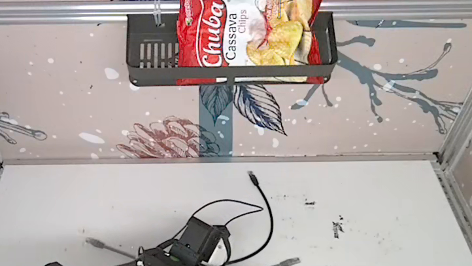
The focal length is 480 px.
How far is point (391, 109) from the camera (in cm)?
119.2
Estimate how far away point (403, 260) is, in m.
1.057
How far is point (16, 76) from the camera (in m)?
1.108
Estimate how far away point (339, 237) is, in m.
1.093
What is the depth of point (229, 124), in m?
1.231
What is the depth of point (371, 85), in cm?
114.7
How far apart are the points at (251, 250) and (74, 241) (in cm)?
40.4
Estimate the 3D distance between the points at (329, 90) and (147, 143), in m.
0.481
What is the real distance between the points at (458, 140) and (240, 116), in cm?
57.1
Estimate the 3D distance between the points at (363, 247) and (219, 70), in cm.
51.0
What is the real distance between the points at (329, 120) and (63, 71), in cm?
66.8
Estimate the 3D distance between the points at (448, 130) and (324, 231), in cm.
45.9
